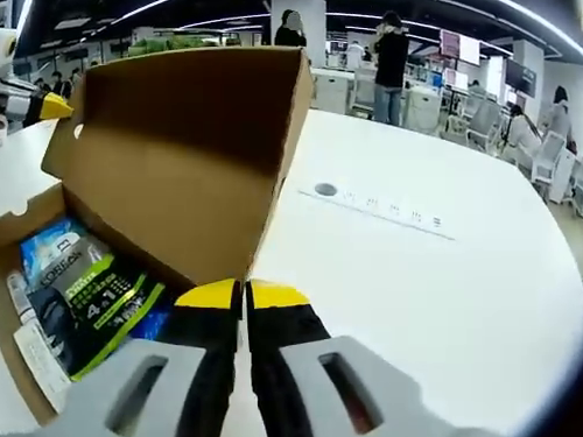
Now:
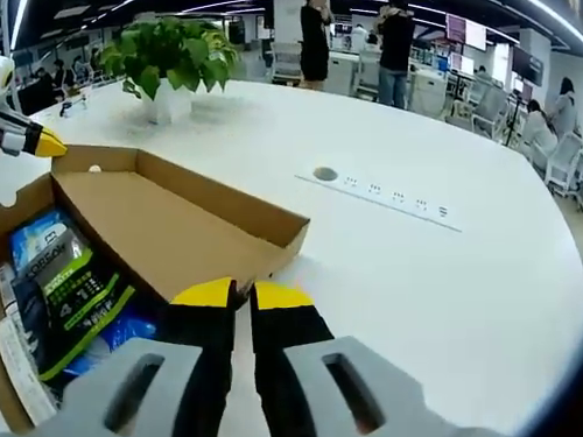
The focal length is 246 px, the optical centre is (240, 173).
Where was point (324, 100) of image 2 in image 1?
[321, 119]
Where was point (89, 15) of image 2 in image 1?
[88, 28]
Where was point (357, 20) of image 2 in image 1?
[353, 37]
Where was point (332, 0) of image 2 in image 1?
[328, 18]
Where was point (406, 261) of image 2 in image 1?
[403, 266]
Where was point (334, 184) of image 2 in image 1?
[334, 199]
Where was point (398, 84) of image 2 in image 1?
[393, 101]
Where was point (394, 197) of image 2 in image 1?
[391, 210]
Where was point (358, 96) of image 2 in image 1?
[354, 114]
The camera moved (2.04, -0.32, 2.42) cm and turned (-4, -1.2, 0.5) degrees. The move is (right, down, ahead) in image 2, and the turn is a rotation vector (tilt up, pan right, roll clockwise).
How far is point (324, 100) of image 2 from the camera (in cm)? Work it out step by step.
Same point in image 1: (321, 119)
Lens distortion: too large to triangulate
Depth by eye: about 78.5 cm
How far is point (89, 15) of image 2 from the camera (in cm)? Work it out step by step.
Same point in image 1: (88, 28)
Lens distortion: too large to triangulate
Depth by eye: about 451.4 cm
